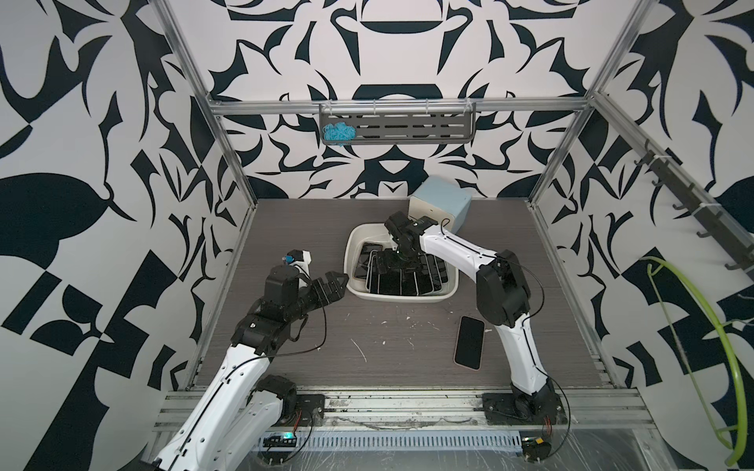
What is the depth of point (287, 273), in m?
0.58
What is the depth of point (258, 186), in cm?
121.3
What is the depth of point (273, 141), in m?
1.06
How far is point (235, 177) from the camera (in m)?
1.14
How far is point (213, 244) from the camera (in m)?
1.00
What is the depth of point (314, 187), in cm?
122.5
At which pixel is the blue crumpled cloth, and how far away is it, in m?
(340, 133), 0.922 m
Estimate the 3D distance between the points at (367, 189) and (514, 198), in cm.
61.1
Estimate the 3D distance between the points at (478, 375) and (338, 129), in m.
0.82
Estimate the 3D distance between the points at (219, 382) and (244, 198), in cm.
88.9
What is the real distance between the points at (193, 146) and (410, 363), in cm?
89.8
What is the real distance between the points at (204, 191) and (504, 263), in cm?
90.5
